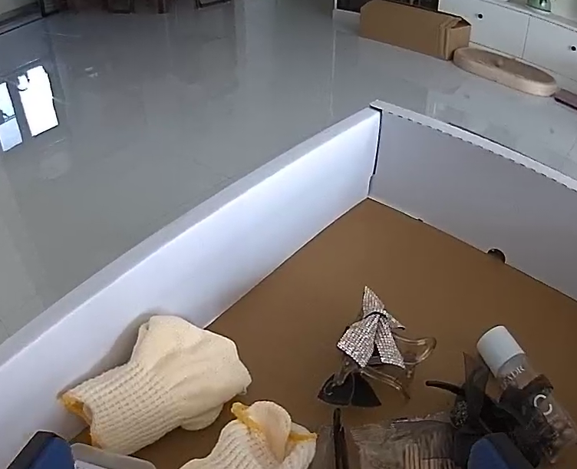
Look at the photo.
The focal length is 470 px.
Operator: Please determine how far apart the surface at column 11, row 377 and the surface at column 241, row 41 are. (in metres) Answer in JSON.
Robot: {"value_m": 2.97}
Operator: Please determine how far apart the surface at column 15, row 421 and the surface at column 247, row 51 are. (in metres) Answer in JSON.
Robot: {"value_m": 2.74}
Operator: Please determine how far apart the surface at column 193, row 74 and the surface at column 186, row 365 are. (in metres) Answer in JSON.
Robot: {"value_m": 2.34}
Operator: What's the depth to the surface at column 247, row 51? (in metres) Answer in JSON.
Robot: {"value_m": 2.67}
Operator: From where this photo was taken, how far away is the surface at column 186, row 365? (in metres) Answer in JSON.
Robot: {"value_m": 0.25}
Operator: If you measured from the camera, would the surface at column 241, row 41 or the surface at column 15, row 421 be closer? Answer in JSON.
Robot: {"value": "surface at column 15, row 421"}
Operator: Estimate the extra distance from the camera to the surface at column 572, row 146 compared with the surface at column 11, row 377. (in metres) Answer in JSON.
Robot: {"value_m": 1.62}
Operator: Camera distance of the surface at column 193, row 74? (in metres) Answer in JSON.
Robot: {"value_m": 2.35}
